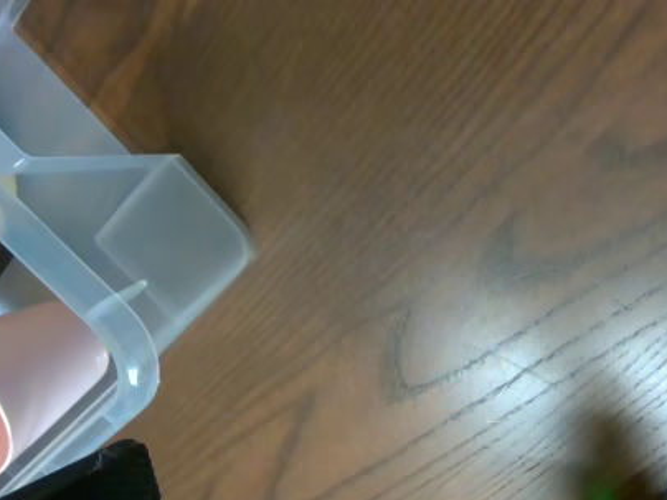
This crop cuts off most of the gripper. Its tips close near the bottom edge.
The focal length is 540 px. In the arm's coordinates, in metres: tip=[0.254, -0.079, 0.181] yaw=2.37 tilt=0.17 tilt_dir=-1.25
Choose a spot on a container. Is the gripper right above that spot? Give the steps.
Container: at (116, 225)
Where the gripper would land: (460, 234)
Offset right in the image ≈ -0.195 m
Offset up in the image ≈ -0.002 m
Image right, in the arm's axes = (cos(yaw), sin(yaw)) = (cos(2.37), sin(2.37)) = (-0.717, 0.697)
Image up, in the arm's axes = (-sin(yaw), cos(yaw)) = (-0.697, -0.717)
Move = offset right × image right + offset up × image up = -0.195 × (-0.717, 0.697) + (-0.002) × (-0.697, -0.717) = (0.141, -0.134) m
New position = tip + move = (0.254, -0.079) + (0.141, -0.134) = (0.395, -0.213) m
Distance to move = √(0.141² + (-0.134)²) = 0.195 m
Lined up (within 0.02 m)? 0.195 ≥ 0.02, so no
